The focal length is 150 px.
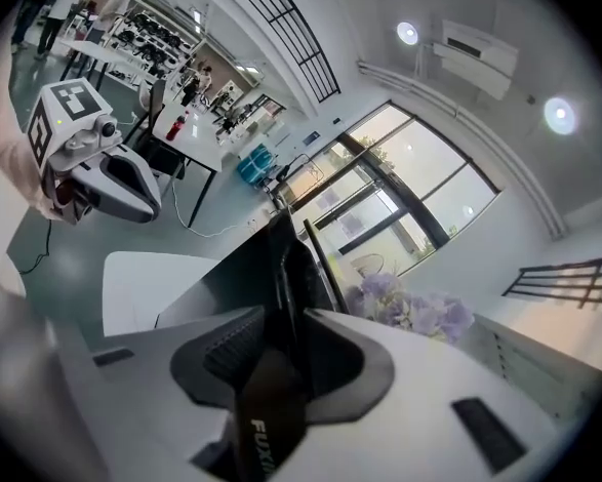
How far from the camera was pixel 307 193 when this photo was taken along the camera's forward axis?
12.904ft

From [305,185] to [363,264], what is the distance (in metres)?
2.483

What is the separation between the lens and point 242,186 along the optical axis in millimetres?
3324

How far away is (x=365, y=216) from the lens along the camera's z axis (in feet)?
10.633

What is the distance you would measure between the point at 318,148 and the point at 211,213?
3261mm

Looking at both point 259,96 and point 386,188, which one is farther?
point 259,96

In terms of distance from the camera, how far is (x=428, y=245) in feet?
8.488

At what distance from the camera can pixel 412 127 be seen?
296.4 centimetres

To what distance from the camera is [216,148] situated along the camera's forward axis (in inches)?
54.43

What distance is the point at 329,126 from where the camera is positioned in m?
3.619

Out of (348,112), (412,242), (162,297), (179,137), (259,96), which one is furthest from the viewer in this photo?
(259,96)

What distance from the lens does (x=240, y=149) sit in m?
4.316

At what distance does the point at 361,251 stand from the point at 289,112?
5.020m

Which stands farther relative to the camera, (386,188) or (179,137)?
(386,188)

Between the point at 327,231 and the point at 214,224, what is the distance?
2.453m

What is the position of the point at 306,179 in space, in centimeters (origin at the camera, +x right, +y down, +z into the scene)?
(15.3, -164.5, 400.9)

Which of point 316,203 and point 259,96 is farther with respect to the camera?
point 259,96

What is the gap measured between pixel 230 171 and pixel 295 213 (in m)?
1.941

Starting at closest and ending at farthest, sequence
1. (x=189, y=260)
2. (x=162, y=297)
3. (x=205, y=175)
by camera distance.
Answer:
1. (x=162, y=297)
2. (x=189, y=260)
3. (x=205, y=175)

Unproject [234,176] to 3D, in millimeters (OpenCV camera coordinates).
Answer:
(-1536, -1494, 3234)

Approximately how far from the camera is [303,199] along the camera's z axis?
13.001 ft

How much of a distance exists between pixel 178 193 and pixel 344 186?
3.318 metres

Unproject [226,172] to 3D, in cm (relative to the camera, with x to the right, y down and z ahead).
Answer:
(-162.2, -149.4, 297.6)
